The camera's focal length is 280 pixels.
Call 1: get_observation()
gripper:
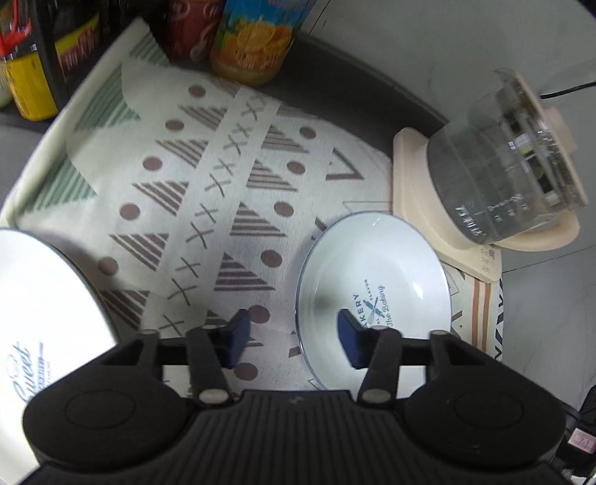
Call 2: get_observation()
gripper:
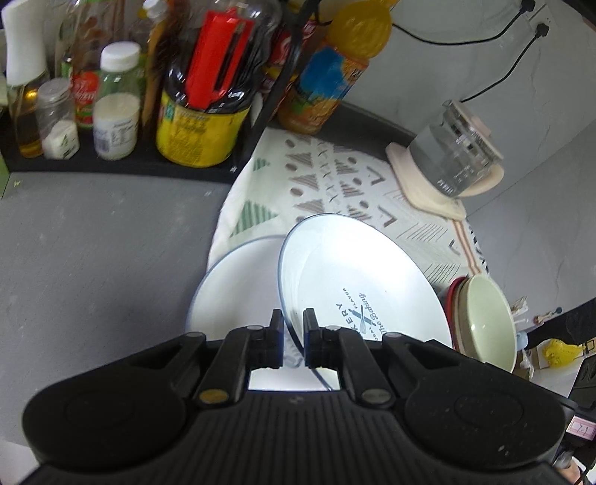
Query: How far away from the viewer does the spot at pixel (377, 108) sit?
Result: roughly 0.499 m
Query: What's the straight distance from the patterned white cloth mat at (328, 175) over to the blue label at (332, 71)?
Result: roughly 0.159 m
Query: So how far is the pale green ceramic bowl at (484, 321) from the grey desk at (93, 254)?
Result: roughly 0.508 m
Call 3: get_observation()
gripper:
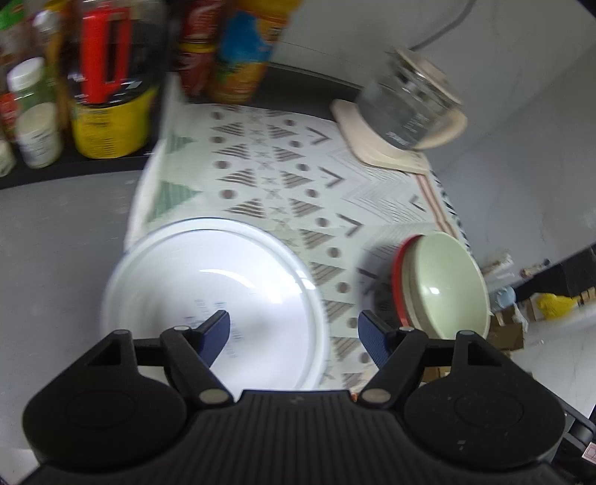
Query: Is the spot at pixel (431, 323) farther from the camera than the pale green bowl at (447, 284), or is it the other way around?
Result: the pale green bowl at (447, 284)
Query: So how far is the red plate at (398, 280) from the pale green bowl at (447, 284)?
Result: roughly 0.124 m
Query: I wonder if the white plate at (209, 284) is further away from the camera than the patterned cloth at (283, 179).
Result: nope
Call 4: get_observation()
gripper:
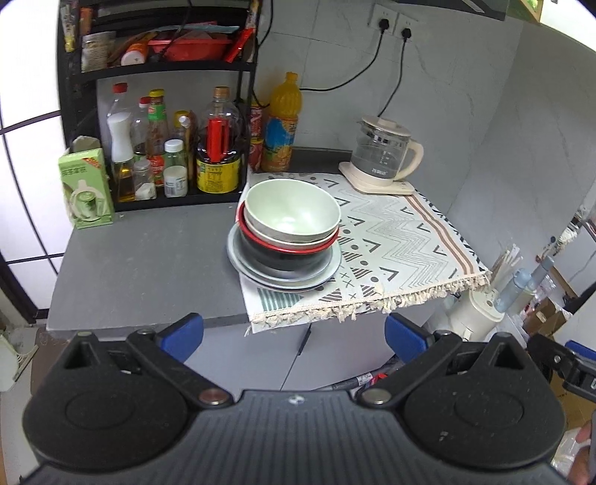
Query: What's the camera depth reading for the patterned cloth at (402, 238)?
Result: roughly 0.633 m
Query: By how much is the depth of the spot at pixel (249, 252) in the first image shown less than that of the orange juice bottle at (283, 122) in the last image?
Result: 0.428 m
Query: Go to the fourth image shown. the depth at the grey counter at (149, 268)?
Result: roughly 0.441 m
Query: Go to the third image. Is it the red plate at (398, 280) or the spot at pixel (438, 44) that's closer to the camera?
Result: the red plate at (398, 280)
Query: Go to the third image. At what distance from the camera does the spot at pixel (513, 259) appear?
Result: roughly 0.836 m
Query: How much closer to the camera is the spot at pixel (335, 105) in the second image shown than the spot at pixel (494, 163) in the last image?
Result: 0.615 m
